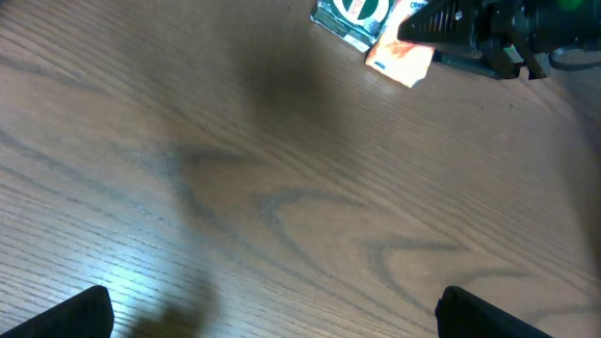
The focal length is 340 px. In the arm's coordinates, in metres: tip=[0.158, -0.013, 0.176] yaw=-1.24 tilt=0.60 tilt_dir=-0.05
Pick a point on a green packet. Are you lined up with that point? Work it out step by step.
Green packet: at (350, 17)
Where the gripper would land, going straight down: (213, 249)
Gap right in the image: about 0.109 m
Gap up in the image: about 0.200 m
Image right, in the arm's axes = (cos(yaw), sin(yaw)) = (cos(-1.24), sin(-1.24)) = (0.325, -0.946)
Image up, in the arm's axes = (-sin(yaw), cos(yaw)) = (0.946, 0.325)
Move = gap right * image right + gap up * image up = 0.109 * (0.325, -0.946) + 0.200 * (0.946, 0.325) = (0.225, -0.038) m
Target = tip + move = (0.158, -0.013) + (0.225, -0.038) = (0.383, -0.051) m
Distance to move = sqrt(0.225^2 + (-0.038)^2) = 0.228 m
Lined up (within 0.02 m)? 0.228 >= 0.02, so no
